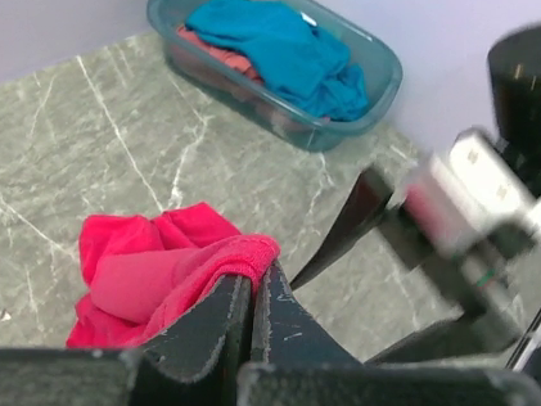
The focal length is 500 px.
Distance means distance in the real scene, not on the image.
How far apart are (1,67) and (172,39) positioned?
8.75 inches

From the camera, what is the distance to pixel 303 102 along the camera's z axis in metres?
0.690

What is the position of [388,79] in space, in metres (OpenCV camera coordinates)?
(0.180, -0.188, 0.761)

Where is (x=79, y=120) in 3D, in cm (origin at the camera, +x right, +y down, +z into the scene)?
(-25.0, -10.8, 66.1)

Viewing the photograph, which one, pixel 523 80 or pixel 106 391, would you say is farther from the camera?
pixel 523 80

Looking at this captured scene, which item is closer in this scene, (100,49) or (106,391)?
(106,391)

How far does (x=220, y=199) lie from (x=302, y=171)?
0.433ft

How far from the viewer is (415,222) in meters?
0.299

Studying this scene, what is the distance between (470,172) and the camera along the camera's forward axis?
0.703ft

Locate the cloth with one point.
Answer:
(159, 275)

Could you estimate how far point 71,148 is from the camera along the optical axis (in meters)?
0.632

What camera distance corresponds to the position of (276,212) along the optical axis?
25.73 inches

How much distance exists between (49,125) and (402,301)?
0.499m

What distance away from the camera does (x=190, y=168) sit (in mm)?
660

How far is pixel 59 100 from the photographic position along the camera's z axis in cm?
67.1

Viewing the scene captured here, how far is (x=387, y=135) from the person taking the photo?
79.6 cm

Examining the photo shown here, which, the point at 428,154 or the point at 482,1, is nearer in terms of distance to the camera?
the point at 482,1

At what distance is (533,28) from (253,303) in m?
0.247
